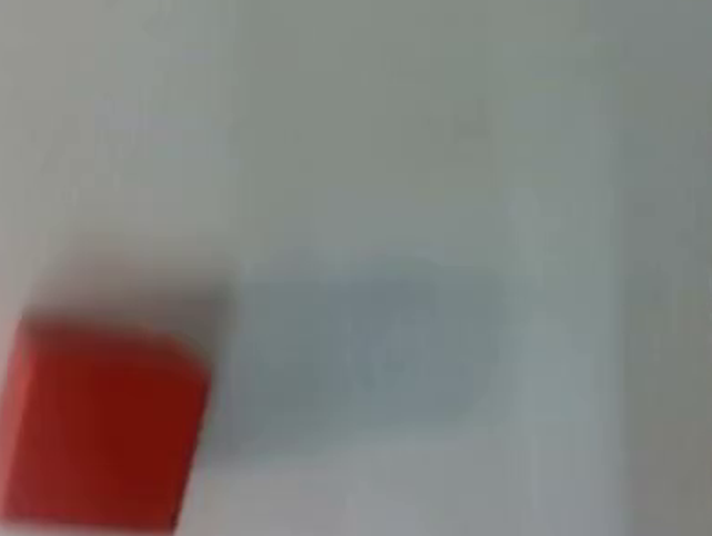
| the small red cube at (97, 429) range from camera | 19 cm |
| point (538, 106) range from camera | 23 cm |
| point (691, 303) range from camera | 25 cm |
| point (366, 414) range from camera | 23 cm |
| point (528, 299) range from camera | 24 cm |
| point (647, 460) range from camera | 25 cm |
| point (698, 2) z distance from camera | 24 cm |
